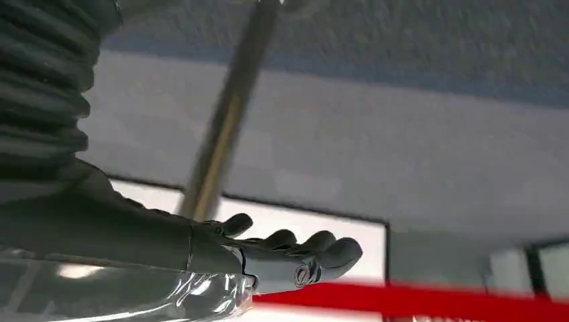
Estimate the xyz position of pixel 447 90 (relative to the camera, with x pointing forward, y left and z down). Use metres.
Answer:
(1.214, -0.686, -0.306)

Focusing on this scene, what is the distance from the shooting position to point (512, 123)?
52.36 inches

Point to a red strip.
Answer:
(437, 302)

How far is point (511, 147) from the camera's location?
1.491 metres

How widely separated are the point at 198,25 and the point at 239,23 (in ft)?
0.558

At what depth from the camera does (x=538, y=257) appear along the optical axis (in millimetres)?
2636

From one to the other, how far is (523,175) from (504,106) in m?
0.726

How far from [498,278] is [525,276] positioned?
351 millimetres

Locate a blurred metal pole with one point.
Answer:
(224, 121)

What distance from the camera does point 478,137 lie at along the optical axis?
1456 millimetres

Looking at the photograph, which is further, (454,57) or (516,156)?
(516,156)

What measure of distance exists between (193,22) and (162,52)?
0.838 ft

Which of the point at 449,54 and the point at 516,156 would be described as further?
the point at 516,156

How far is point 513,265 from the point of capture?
287.5 cm

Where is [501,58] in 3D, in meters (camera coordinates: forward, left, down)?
(1.041, -0.785, -0.380)

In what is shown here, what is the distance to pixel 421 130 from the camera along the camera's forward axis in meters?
1.473

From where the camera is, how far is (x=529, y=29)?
3.071 feet

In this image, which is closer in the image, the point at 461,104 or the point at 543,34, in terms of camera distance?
the point at 543,34

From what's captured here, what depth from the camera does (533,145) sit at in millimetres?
1452
